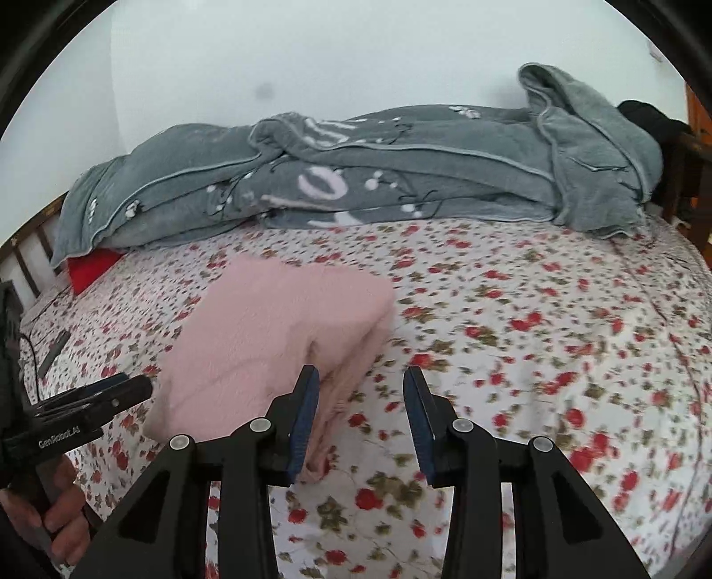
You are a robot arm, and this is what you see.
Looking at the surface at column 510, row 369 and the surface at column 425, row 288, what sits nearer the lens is the surface at column 510, row 369.
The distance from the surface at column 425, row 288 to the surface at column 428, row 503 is 240 mm.
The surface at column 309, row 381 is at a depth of 106 mm.
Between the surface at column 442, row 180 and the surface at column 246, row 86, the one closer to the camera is the surface at column 442, row 180.
